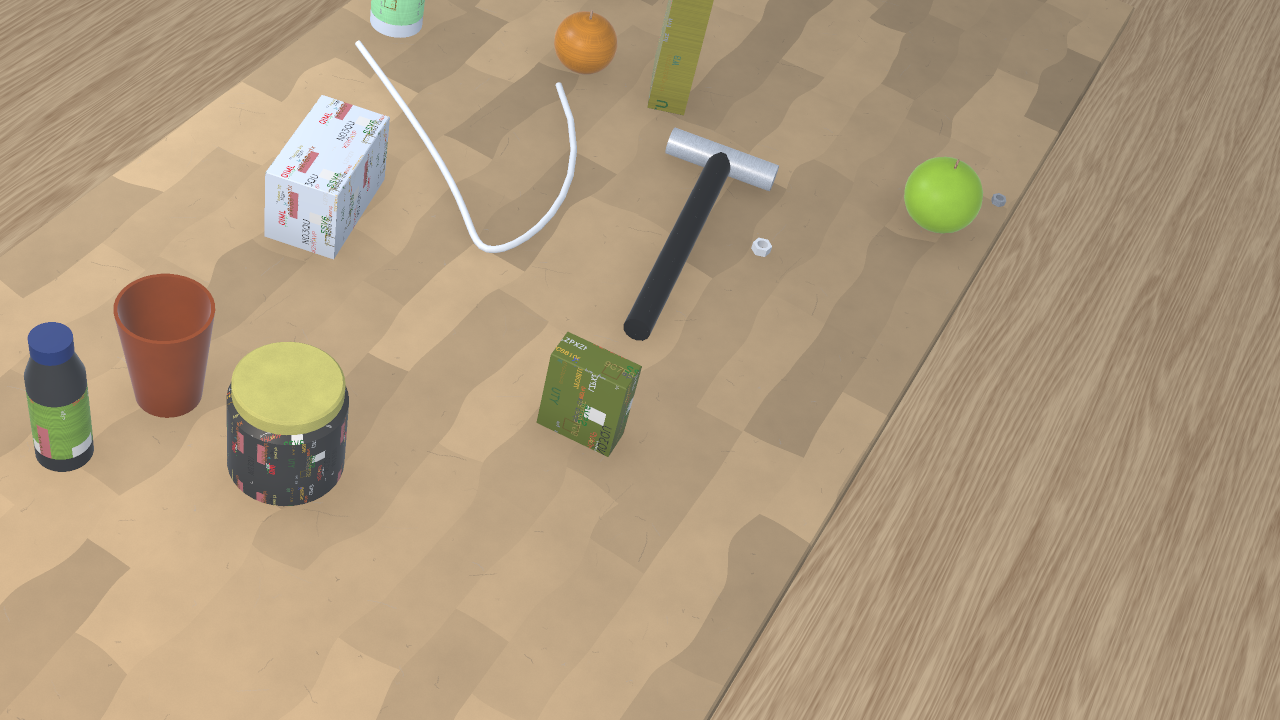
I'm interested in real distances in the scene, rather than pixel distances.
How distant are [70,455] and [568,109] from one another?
2.051ft

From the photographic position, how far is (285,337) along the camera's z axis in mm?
1311

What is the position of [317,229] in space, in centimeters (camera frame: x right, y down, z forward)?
(-27.9, -11.3, 136.1)

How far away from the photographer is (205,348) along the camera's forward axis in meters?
1.195

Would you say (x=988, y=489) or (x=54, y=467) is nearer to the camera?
(x=54, y=467)

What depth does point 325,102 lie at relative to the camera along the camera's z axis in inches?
55.36

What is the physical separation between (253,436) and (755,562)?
39.9 cm

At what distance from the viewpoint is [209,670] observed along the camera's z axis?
1092mm

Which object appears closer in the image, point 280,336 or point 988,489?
point 280,336

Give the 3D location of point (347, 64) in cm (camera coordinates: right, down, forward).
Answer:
(-29.1, -29.4, 156.9)

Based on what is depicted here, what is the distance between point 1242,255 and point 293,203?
183.2 centimetres

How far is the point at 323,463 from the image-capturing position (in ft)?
3.844

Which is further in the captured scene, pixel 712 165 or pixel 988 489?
pixel 988 489

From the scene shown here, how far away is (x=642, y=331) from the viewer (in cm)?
137.3

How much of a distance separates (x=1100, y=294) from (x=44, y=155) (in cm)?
161.6

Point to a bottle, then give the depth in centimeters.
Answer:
[58,399], 112.2 centimeters

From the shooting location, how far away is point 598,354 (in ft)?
4.087

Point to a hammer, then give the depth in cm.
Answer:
(692, 218), 146.9 cm

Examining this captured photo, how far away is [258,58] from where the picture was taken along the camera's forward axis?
8.226 feet
